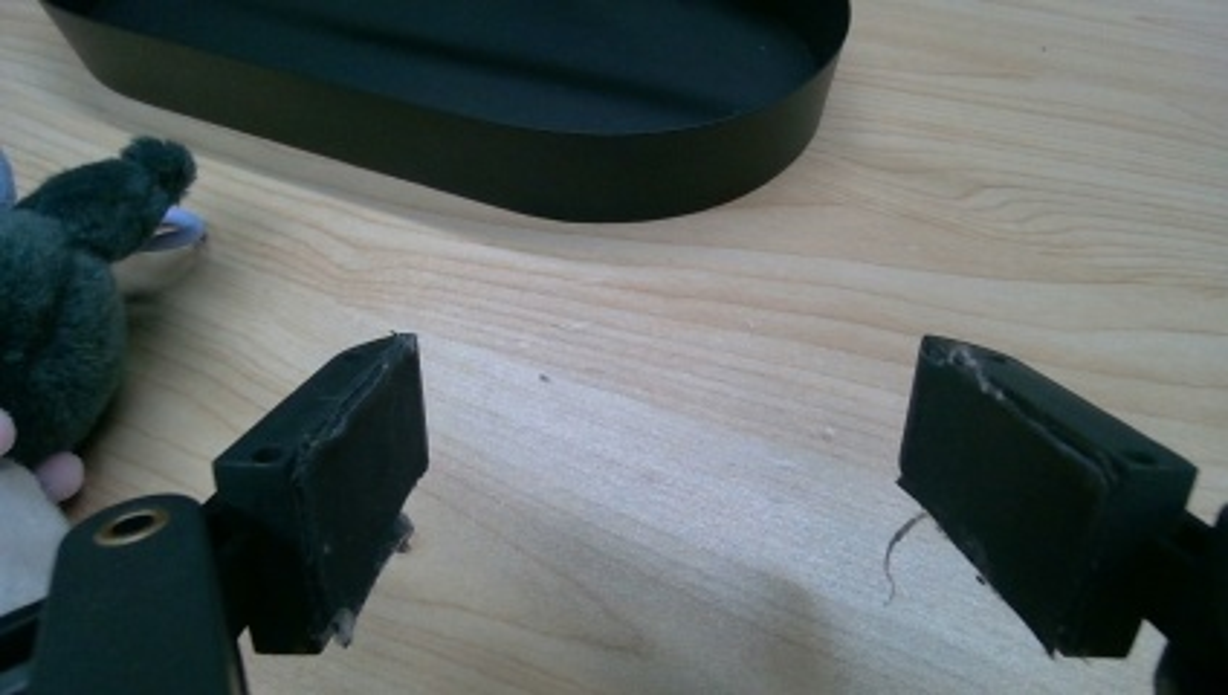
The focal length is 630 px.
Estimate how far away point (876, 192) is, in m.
0.189
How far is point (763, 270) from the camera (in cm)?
17.0
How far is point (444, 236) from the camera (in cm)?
17.9
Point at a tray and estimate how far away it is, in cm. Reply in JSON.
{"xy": [438, 149], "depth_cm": 17.6}
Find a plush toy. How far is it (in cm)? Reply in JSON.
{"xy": [59, 291], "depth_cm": 11.9}
